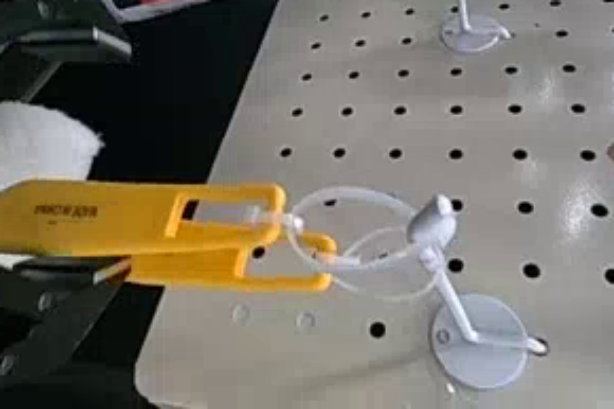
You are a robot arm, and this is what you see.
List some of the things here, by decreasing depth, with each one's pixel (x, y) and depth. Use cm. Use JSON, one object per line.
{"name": "yellow handle", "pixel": [217, 268], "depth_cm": 13.5}
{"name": "white metal hook", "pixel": [435, 225], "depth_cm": 9.2}

